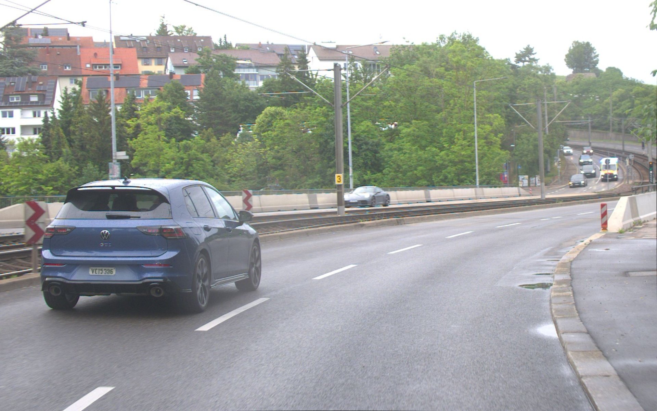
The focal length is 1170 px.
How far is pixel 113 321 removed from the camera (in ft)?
39.3

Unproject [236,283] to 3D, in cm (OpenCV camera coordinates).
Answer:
(-106, 96, 1387)

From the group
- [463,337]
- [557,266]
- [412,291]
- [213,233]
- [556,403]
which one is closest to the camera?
[556,403]

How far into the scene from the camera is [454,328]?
37.6 ft

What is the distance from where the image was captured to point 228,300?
1423cm

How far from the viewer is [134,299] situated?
454 inches

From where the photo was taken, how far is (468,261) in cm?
2045

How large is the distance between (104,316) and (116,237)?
40.9 inches

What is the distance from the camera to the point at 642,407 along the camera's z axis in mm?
7463

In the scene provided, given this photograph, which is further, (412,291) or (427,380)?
(412,291)

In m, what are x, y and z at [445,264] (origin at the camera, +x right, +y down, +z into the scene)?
(2.01, 1.06, 19.75)

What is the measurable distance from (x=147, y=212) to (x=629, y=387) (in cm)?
535

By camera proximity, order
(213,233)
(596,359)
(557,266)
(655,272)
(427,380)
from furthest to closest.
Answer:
(557,266) > (655,272) > (213,233) > (596,359) > (427,380)

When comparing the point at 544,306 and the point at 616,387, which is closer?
the point at 616,387

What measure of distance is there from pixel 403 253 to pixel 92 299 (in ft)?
38.1

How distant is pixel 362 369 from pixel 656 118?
10.8 meters

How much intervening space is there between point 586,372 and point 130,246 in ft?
15.6

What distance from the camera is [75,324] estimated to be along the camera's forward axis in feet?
38.7

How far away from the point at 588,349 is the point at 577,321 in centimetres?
169

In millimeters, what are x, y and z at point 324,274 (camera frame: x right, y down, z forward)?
(-25, 1125, 18282)

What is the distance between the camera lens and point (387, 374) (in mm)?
9026

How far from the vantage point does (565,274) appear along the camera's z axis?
17567 mm

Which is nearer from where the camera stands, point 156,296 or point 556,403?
point 556,403
